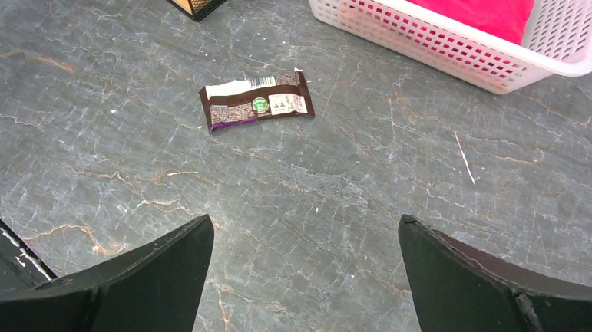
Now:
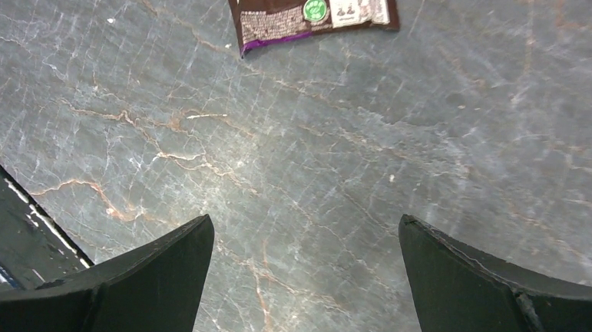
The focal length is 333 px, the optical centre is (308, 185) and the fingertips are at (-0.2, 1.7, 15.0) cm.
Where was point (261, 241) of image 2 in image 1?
[222, 262]
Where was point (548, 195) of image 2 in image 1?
[420, 215]
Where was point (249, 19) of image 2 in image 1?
[216, 109]
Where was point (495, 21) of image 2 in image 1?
[371, 112]
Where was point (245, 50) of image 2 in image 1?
[212, 129]
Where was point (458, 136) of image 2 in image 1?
[358, 180]
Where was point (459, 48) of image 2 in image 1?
[352, 127]
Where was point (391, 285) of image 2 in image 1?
[323, 288]
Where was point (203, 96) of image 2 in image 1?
[180, 159]
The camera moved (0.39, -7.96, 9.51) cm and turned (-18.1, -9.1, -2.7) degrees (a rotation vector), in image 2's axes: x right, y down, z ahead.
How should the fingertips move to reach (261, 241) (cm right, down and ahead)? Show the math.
Match in image 1: (222, 262)
Lens distortion: small
With the camera's turn undone = (222, 262) rotated by (18.1, 9.1, 2.7) degrees = (277, 152)
Parallax in y = 152 - 241 = -89 px
Pixels from centre = 152 - 185 = -33 px
Depth = (focal length · move down - pixels from centre · move ahead) / parallax = (333 · (-7.96) - (-33) · 9.51) / (-89) = (-2650.68 - (-313.83)) / (-89) = -2336.85 / (-89) = 26.3 cm
Right of the camera = (x - centre x) · depth / focal length = (261 - 308) · 26.3 / 333 = -3.7 cm
Down from the camera = (y - centre y) · depth / focal length = (241 - 185) · 26.3 / 333 = 4.4 cm
From the fingertips = (right, down, depth) - fingertips = (-3.7, 4.4, 26.3) - (-0.2, 1.7, 15.0) = (-3.5, 2.7, 11.3) cm
Between the fingers? no
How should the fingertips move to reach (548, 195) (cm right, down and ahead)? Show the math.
Match in image 1: (420, 215)
Lens distortion: small
With the camera's turn undone = (420, 215) rotated by (18.1, 9.1, 2.7) degrees = (487, 114)
Parallax in y = 114 - 195 = -81 px
Pixels from centre = 114 - 185 = -71 px
Depth = (focal length · move down - pixels from centre · move ahead) / parallax = (333 · (-7.96) - (-71) · 9.51) / (-81) = (-2650.68 - (-675.21)) / (-81) = -1975.47 / (-81) = 24.4 cm
Right of the camera ≈ 17.8 cm
Down from the camera ≈ 0.8 cm
From the fingertips = (right, down, depth) - fingertips = (17.8, 0.8, 24.4) - (-0.2, 1.7, 15.0) = (18.0, -0.9, 9.4) cm
Between the fingers? no
